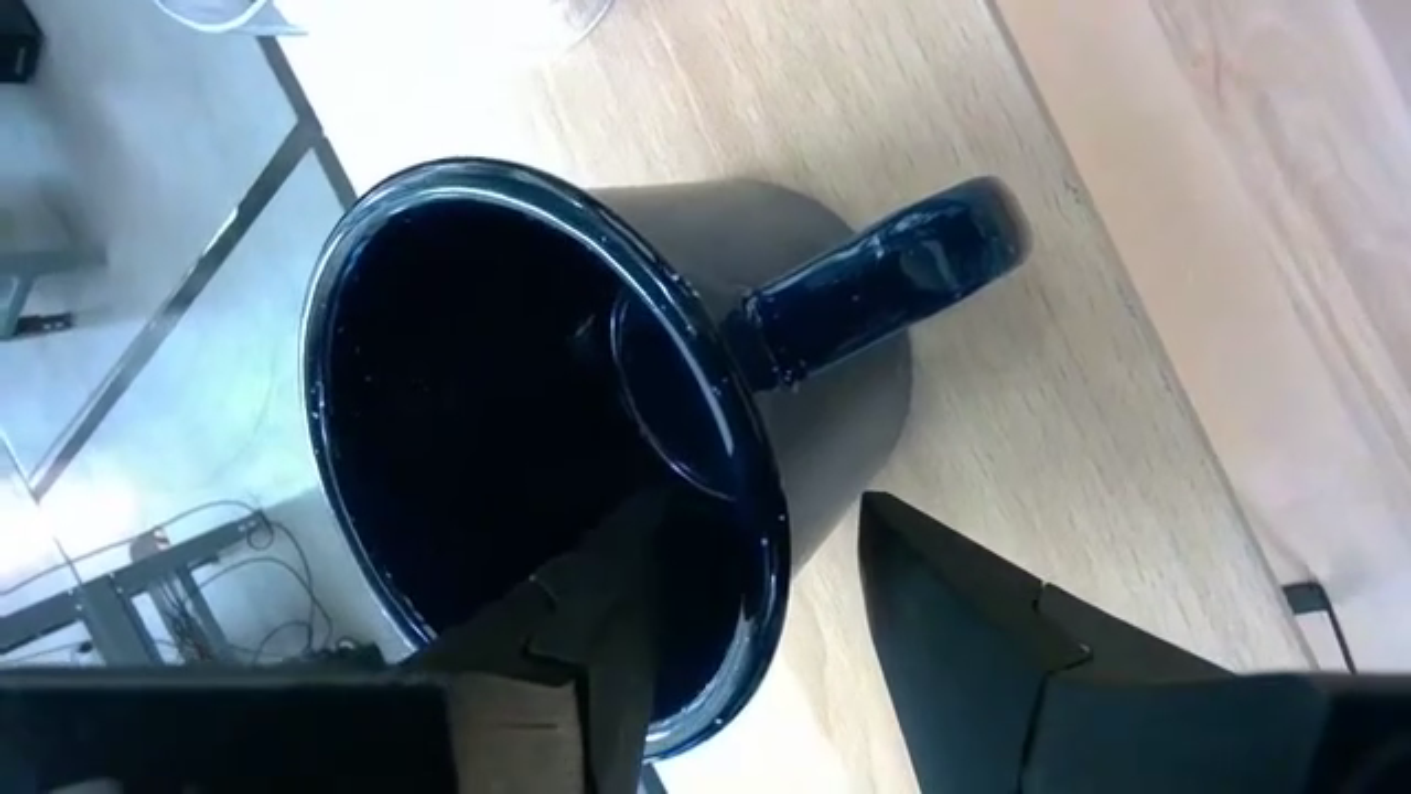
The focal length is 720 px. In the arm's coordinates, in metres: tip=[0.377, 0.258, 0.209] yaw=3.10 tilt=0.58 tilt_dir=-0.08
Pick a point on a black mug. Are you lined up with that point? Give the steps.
Black mug: at (552, 420)
Going straight down, the gripper lands at: (867, 449)
Gap right in the picture ≈ -0.062 m
Gap up in the picture ≈ 0.000 m
Picture right, in the arm's axes = (cos(yaw), sin(yaw)) = (cos(3.10), sin(3.10)) = (-0.999, 0.042)
Picture up, in the arm's axes = (-sin(yaw), cos(yaw)) = (-0.042, -0.999)
Move = gap right · picture right + gap up · picture up = -0.062 · (-0.999, 0.042) + 0.000 · (-0.042, -0.999) = (0.062, -0.003) m
Target = tip + move = (0.377, 0.258) + (0.062, -0.003) = (0.439, 0.255) m
Length of the move = √(0.062² + (-0.003)²) = 0.062 m
Lined up (within 0.02 m)? 0.062 ≥ 0.02, so no
